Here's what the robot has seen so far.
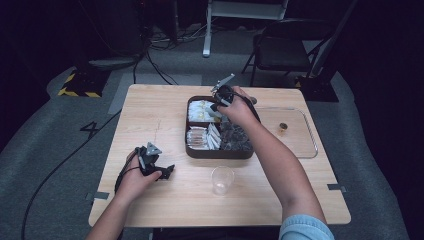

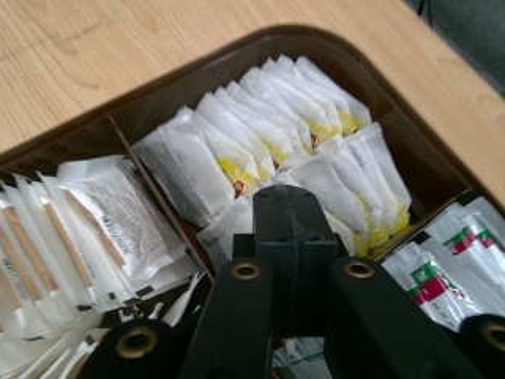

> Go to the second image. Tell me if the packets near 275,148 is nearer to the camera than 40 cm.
yes
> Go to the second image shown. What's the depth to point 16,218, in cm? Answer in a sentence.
The depth is 14.6 cm.
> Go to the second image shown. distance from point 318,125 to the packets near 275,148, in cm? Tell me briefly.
Looks like 3.0 cm.
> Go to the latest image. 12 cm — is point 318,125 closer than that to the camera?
no
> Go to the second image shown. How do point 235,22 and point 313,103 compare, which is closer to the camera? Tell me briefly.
Closer: point 313,103
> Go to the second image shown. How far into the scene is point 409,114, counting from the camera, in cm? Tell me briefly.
17.4 cm from the camera.
